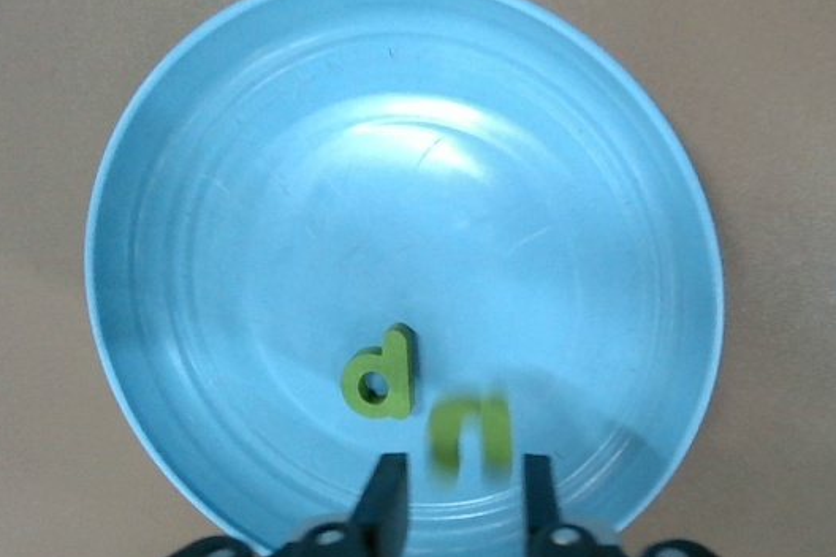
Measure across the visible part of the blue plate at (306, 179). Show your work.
Physical size ≈ 19.5 cm
Edges: (97, 174), (712, 384)
Size in pixels = √((712 - 97)² + (384 - 174)²) = 650 px
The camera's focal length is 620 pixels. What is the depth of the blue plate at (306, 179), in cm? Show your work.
Distance from the camera = focal length · physical size / size in pixels = 620 · 19.5 / 650 = 18.6 cm
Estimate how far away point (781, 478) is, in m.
0.215
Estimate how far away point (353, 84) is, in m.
0.188
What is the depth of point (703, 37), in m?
0.184
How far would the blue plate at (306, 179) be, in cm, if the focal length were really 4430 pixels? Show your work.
Distance from the camera = focal length · physical size / size in pixels = 4430 · 19.5 / 650 = 132.9 cm
